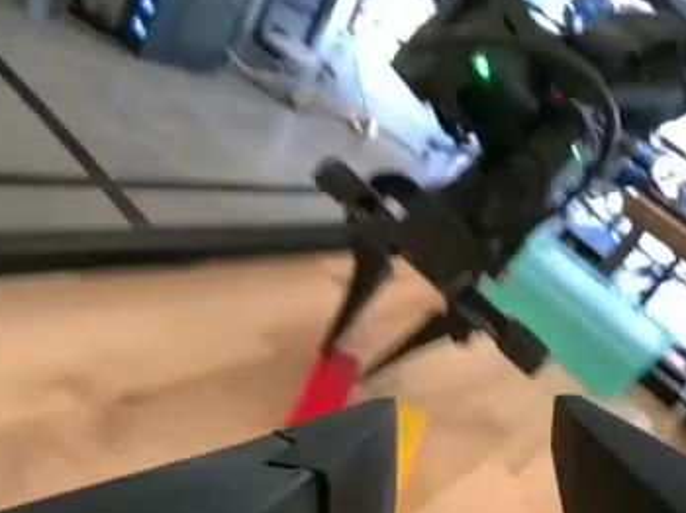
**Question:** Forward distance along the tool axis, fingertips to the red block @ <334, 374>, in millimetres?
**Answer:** The approach depth from the fingertips to the red block @ <334, 374> is about 256 millimetres.

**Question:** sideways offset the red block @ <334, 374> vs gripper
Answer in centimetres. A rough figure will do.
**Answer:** The lateral offset of the red block @ <334, 374> from the gripper fingertips is 6 centimetres left.

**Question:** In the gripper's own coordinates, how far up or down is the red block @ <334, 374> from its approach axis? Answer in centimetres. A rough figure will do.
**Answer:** The up/down move of the end effector in its own frame that lines it up with the red block @ <334, 374> is 11 centimetres down.

